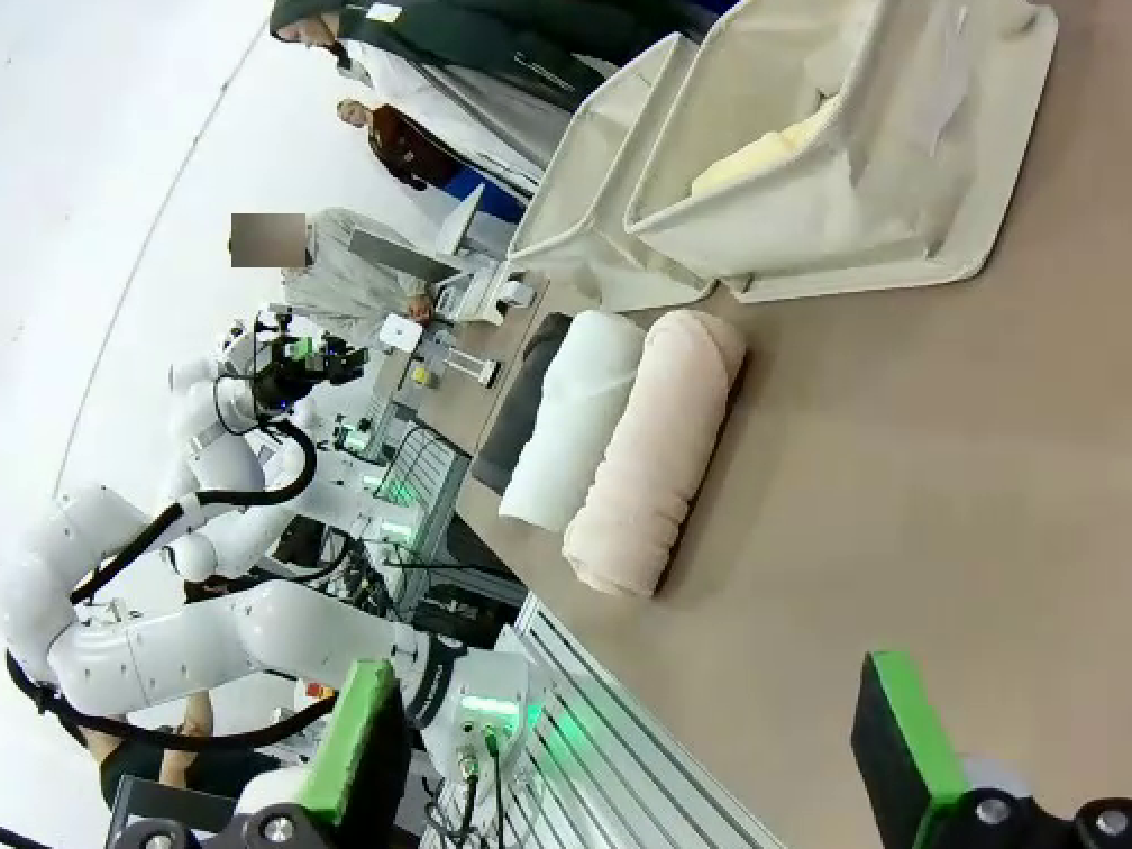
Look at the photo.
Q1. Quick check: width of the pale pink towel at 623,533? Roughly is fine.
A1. In reality, the pale pink towel at 623,533 is 7 cm wide.

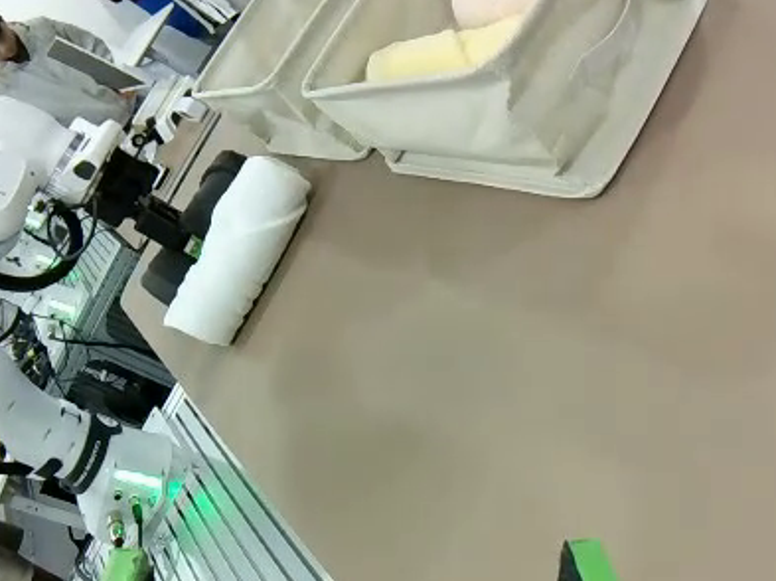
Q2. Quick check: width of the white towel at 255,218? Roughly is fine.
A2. In reality, the white towel at 255,218 is 8 cm wide.

